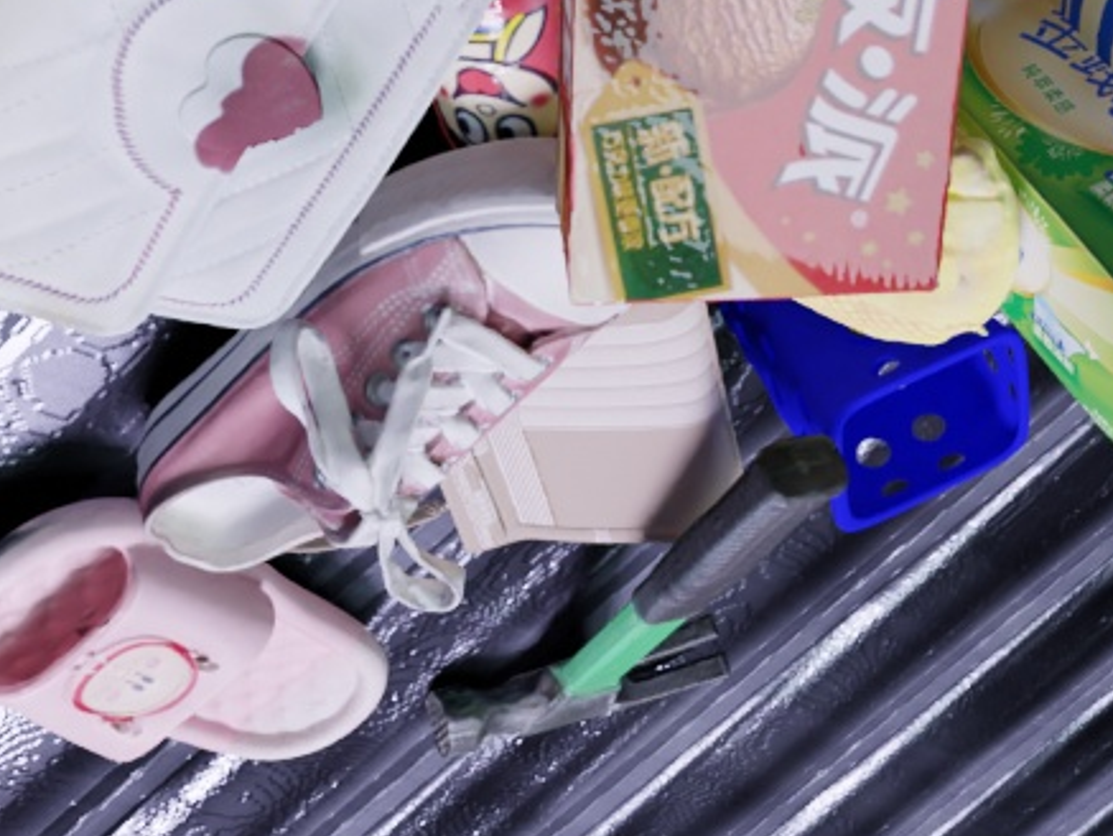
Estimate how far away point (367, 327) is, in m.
0.736
